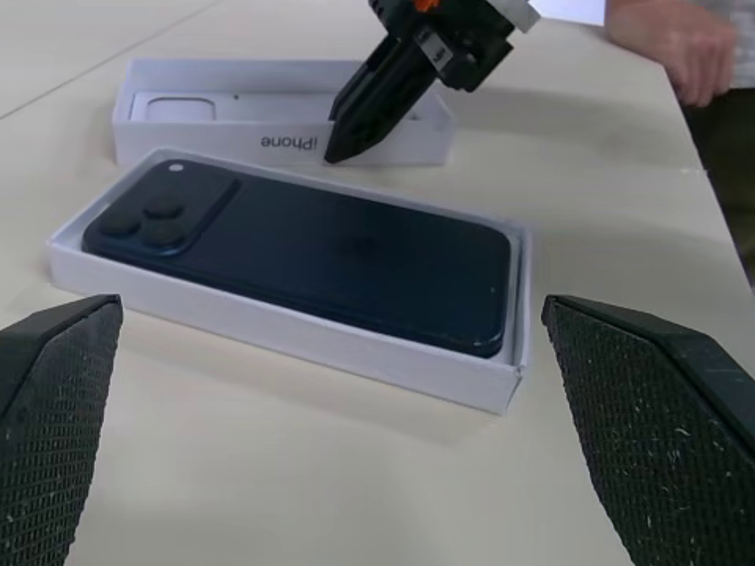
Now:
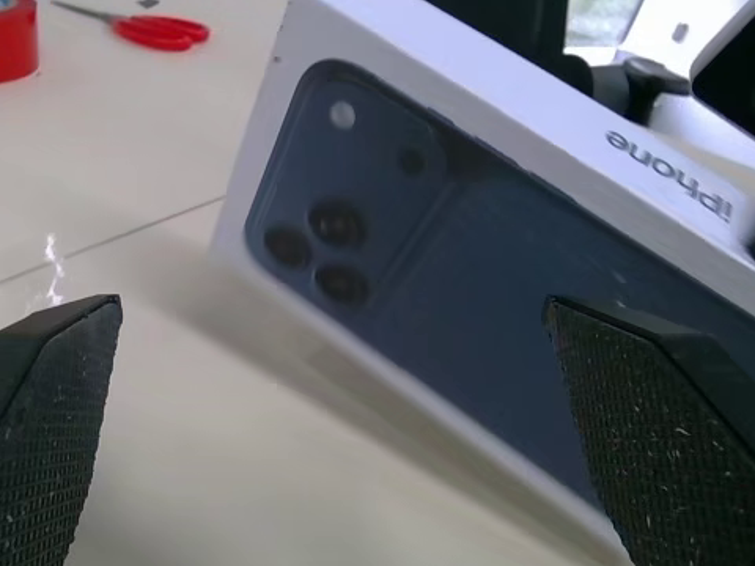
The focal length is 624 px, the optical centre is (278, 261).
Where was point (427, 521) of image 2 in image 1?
[157, 429]
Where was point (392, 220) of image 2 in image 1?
moved
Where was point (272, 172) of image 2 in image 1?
moved
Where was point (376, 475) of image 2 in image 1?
hidden
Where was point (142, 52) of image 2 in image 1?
out of view
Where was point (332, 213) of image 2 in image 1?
moved
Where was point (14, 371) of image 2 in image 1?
on the gripper
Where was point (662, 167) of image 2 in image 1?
moved
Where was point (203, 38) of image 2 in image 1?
out of view
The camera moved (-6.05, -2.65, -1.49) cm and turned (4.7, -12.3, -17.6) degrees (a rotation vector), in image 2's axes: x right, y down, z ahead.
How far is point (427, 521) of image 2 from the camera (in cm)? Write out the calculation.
Same point in image 1: (157, 429)
Lens distortion: small
Without the rotation = (157, 429) rotated by (-4.7, 12.3, 17.6) degrees = (237, 455)
Disparity in x = 237 - 427 = -190 px
Pixels from centre = 237 - 278 = -41 px
Depth = (focal length * move right - pixels from centre * move ahead) / disparity = (624 * (-6.05) - (-41) * (-1.49)) / (-190) = (-3775.2 - 61.09) / (-190) = -3836.29 / (-190) = 20.2 cm
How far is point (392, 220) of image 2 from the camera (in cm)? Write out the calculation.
Same point in image 1: it moved, so can't triangulate
Estimated depth ≈ 17.9 cm
